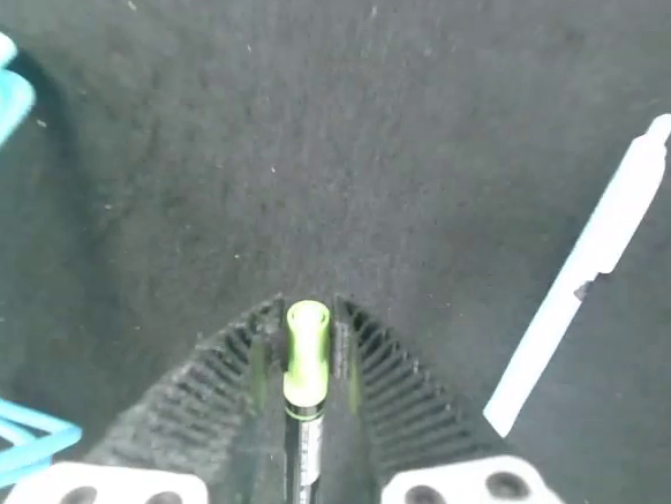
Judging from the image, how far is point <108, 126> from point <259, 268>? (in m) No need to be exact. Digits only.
0.08

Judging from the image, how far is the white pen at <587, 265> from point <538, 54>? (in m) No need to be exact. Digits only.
0.08

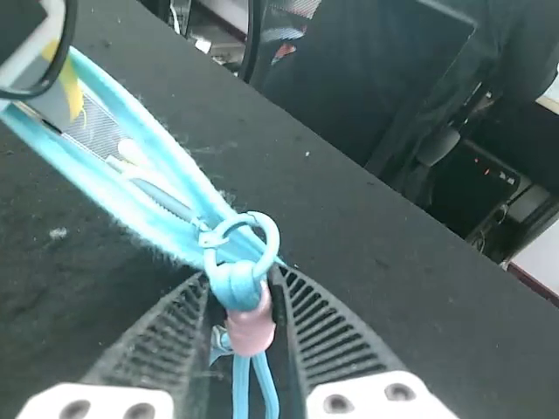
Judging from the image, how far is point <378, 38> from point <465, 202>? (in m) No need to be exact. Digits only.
1.05

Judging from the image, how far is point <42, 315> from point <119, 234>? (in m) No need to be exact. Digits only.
0.08

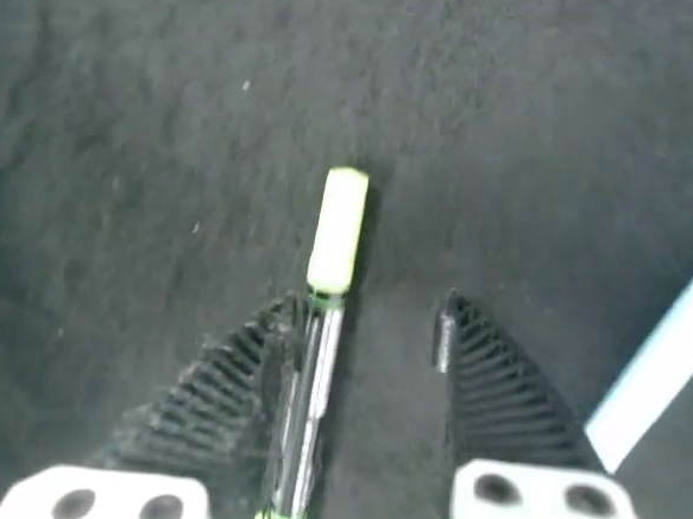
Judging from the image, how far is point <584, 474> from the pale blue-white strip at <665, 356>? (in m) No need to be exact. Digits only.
0.07

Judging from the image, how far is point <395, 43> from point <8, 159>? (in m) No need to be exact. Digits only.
0.10

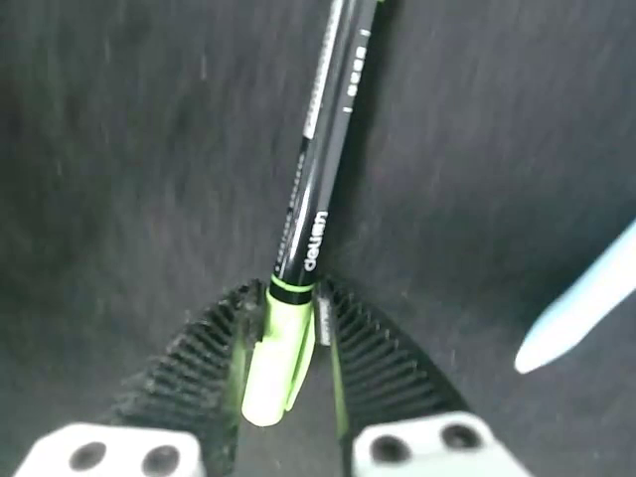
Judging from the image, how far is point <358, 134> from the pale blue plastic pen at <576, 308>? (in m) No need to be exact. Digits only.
0.08

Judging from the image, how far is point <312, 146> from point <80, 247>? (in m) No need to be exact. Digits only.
0.08

